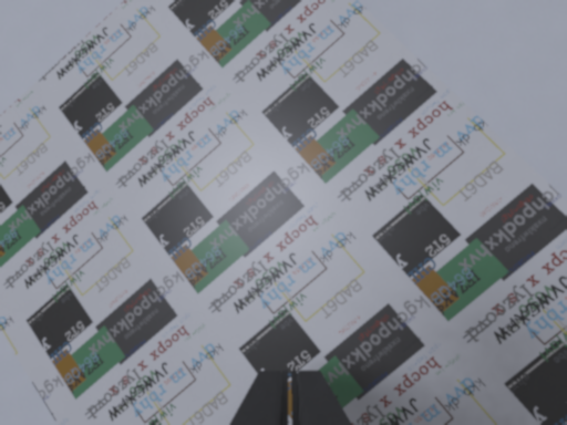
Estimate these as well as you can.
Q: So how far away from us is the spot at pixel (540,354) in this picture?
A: Approximately 14.2 cm
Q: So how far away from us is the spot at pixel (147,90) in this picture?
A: Approximately 18.2 cm
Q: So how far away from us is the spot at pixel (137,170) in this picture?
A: Approximately 17.8 cm
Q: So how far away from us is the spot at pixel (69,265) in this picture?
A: Approximately 17.8 cm
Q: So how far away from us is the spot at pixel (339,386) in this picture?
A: Approximately 15.3 cm
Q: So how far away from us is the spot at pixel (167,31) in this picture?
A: Approximately 18.4 cm
